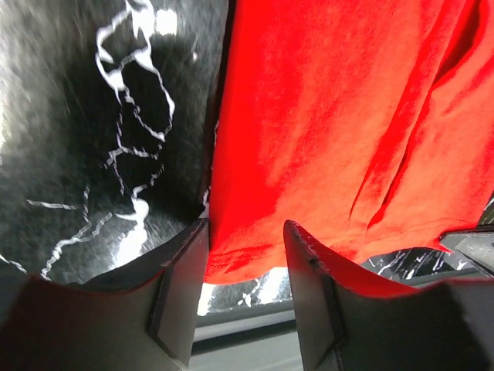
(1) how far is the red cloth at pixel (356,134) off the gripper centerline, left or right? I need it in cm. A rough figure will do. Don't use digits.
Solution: right six centimetres
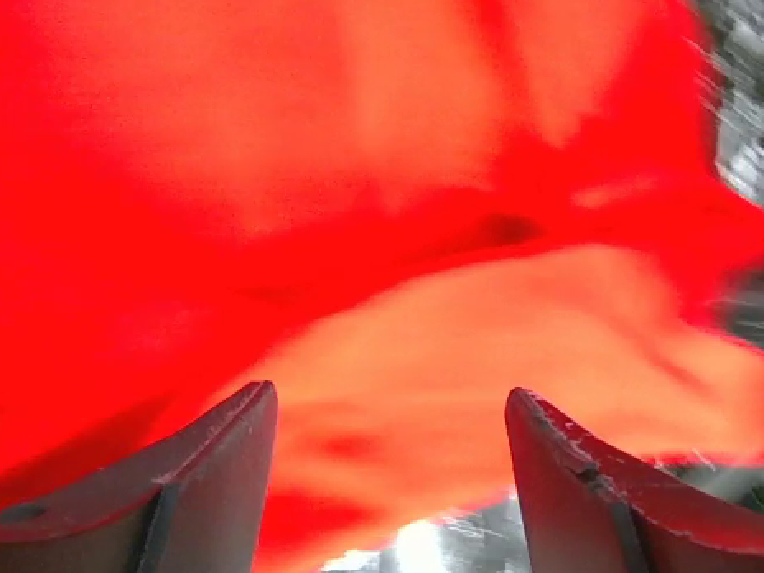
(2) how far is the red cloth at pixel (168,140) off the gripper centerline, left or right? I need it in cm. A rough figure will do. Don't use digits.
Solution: left seven centimetres
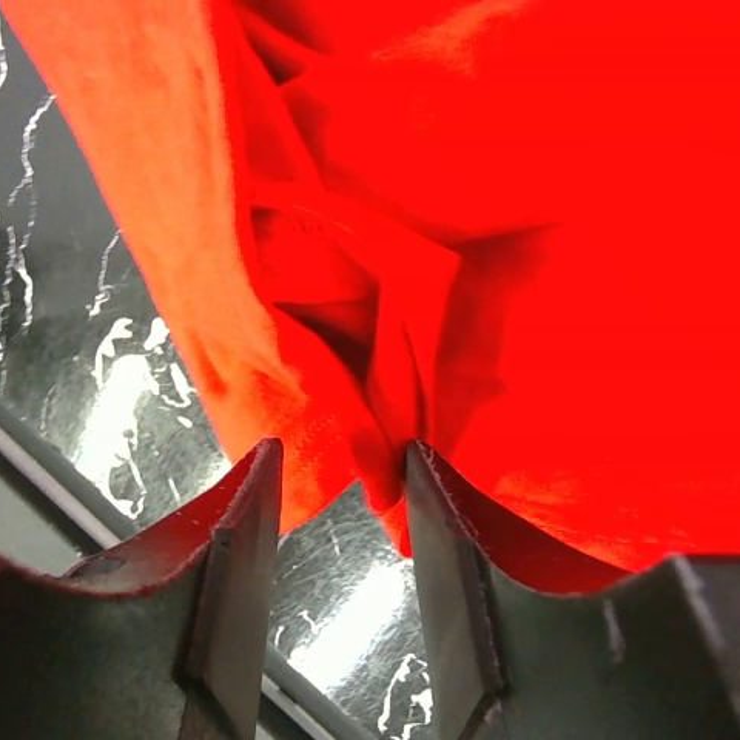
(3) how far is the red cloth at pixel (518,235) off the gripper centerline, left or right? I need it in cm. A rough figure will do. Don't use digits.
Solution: right five centimetres
